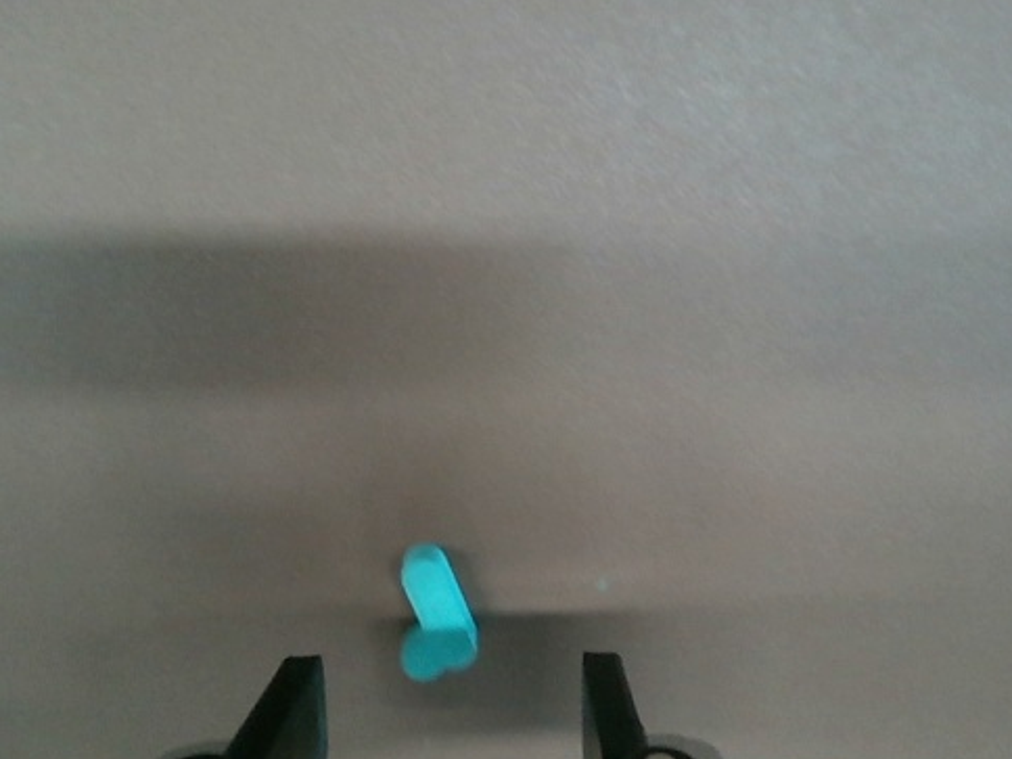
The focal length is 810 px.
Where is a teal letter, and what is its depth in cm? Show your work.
Pixel: (435, 613)
Opposite edges: (440, 546), (440, 676)
Size in pixels = 676 - 546 = 130 px
Actual size ≈ 2.7 cm
Distance from the camera = focal length × actual size / size in pixels = 810 × 2.7 / 130 = 16.8 cm
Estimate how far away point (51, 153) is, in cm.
14.9
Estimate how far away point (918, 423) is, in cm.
16.6
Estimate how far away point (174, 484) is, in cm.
16.3
